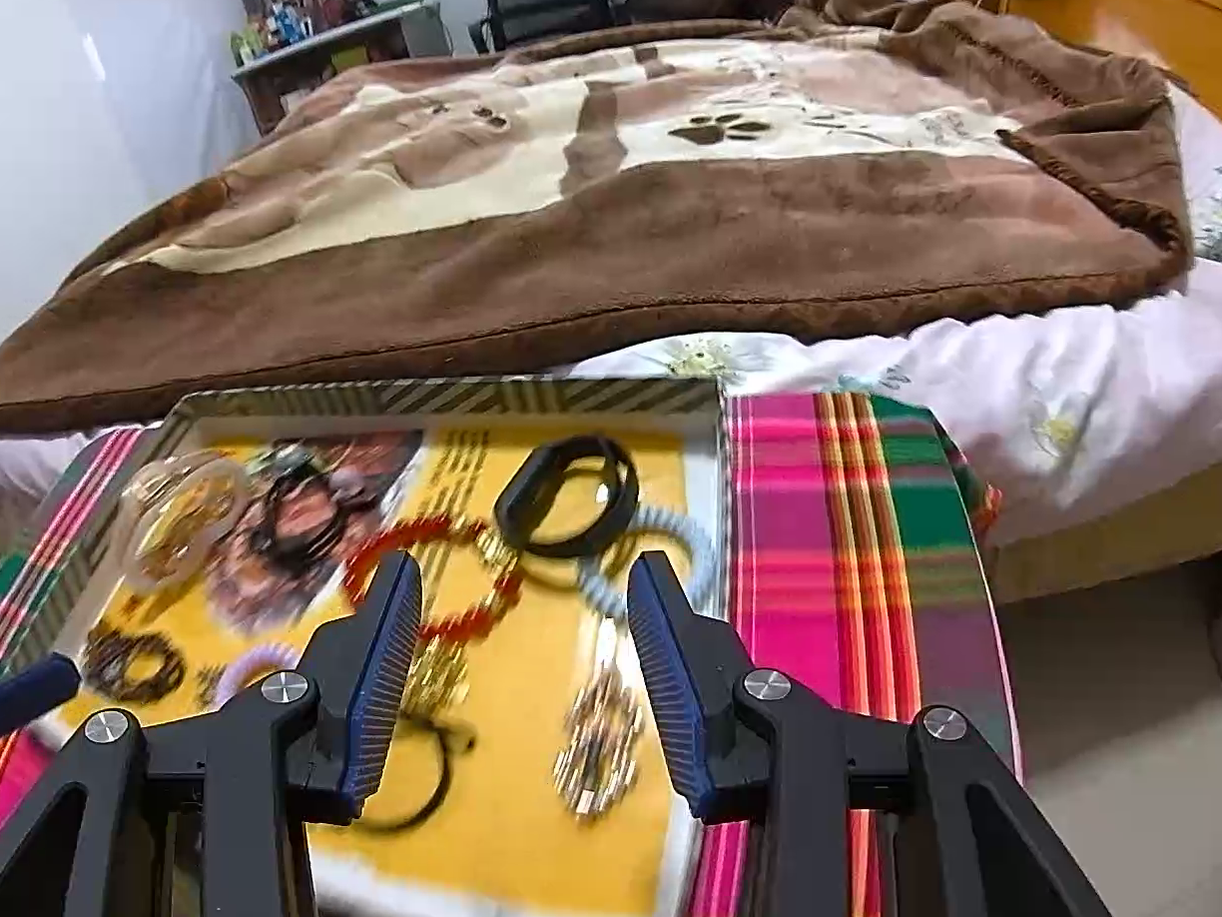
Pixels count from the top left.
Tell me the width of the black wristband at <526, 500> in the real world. 5.8 cm
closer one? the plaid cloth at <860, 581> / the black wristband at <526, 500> the plaid cloth
